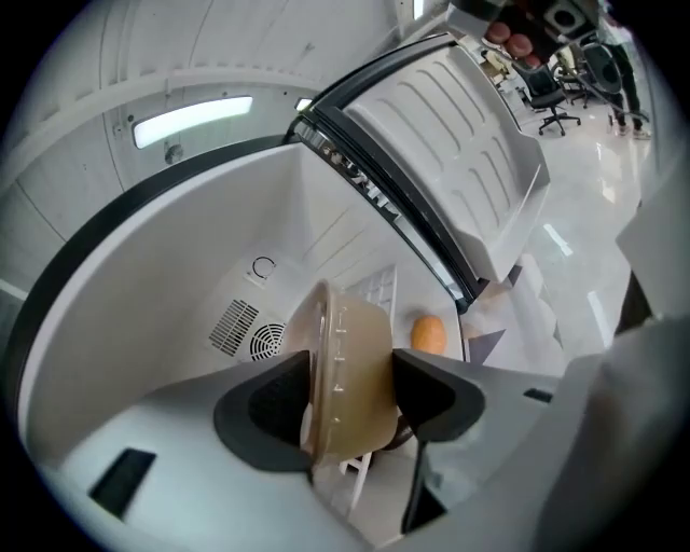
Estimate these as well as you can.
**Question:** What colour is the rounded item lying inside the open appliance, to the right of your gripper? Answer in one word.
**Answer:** Orange

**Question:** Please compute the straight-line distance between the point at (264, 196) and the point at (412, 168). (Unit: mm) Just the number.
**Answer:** 201

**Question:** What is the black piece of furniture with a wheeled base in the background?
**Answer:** It is an office chair.

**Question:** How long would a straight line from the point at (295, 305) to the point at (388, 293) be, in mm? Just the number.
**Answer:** 178

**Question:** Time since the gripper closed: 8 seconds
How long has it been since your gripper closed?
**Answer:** It has been 8 seconds since my gripper closed.

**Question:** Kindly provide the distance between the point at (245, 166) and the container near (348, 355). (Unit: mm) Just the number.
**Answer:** 168

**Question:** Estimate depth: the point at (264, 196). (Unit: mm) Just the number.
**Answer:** 191

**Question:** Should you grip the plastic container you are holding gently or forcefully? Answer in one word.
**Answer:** Gently

